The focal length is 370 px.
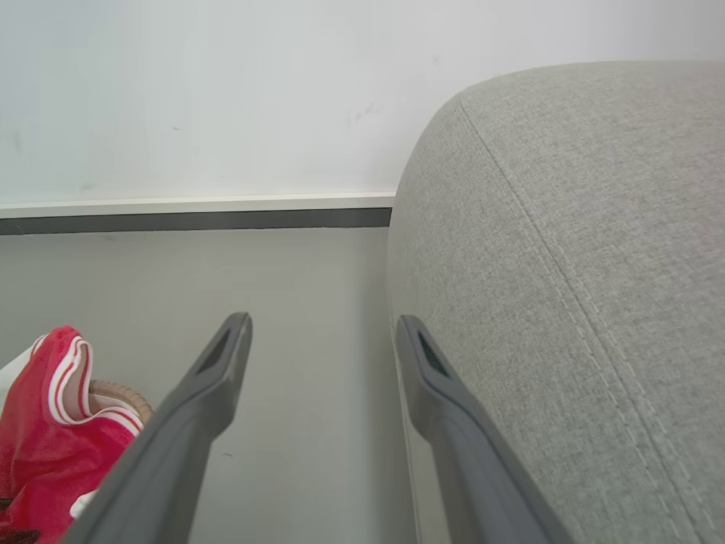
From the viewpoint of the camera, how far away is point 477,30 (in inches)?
19.93

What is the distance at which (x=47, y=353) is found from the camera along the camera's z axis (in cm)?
26.7

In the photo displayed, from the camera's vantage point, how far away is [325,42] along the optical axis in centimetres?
50.4

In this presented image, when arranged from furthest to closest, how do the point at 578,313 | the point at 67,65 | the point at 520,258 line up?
the point at 67,65
the point at 520,258
the point at 578,313

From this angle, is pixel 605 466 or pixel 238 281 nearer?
pixel 605 466

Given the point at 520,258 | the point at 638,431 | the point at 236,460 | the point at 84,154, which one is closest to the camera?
the point at 638,431

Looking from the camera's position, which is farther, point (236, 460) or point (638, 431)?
point (236, 460)

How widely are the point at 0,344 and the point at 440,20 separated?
0.772 meters

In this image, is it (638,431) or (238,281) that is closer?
(638,431)

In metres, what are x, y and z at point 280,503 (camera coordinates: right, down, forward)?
(-0.087, 0.248, 0.368)

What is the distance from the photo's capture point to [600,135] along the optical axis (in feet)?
0.694

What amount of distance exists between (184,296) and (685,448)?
0.603m

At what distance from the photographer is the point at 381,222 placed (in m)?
0.693

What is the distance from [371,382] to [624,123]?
0.373m

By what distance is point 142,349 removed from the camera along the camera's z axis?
49.6 centimetres

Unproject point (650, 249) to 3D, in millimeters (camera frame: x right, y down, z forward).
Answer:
(113, -9, 153)

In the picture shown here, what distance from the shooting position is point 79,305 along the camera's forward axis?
21.59 inches

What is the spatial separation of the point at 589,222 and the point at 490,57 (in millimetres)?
450

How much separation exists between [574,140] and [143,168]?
0.632m

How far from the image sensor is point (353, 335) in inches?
21.01

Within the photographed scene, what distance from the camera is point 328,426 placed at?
1.423 ft

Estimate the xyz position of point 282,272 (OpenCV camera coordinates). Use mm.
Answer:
(-137, 0, 622)

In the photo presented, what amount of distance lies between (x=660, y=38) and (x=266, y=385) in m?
0.694
